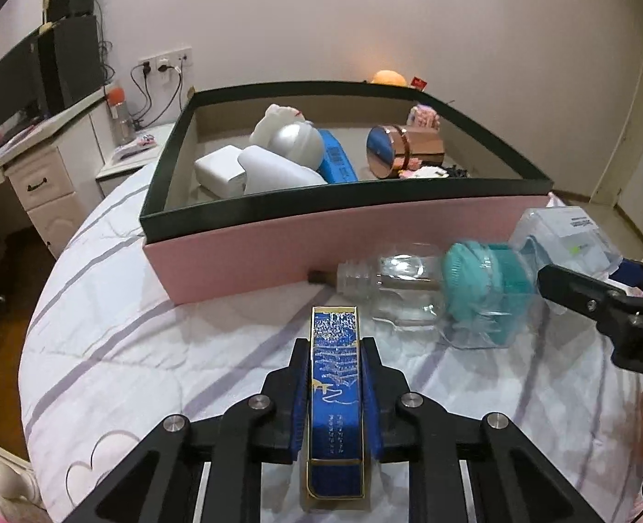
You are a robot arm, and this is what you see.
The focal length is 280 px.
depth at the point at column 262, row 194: 0.114 m
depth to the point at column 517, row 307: 0.107 m
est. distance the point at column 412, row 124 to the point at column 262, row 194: 0.215 m
